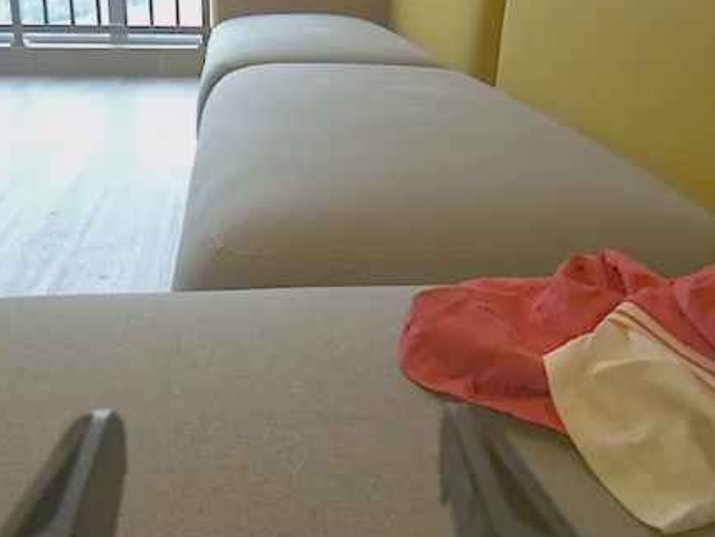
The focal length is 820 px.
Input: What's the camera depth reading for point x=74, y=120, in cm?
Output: 273cm
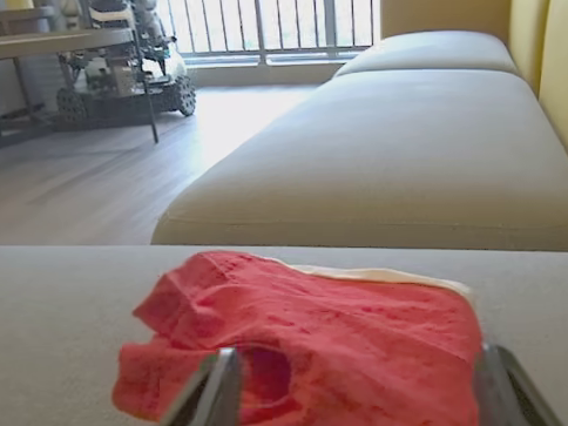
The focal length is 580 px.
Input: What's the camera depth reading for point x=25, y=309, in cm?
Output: 44cm
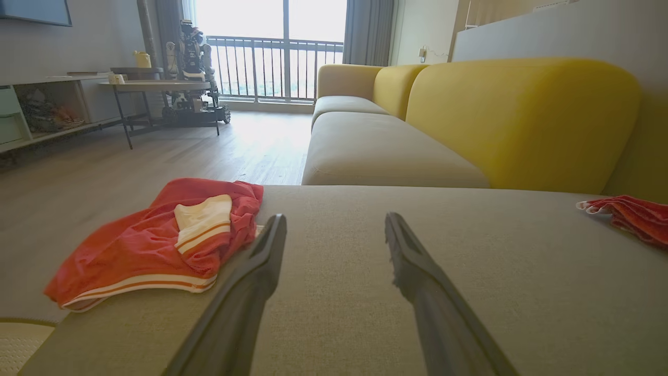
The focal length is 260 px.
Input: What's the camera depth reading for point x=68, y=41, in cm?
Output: 201cm
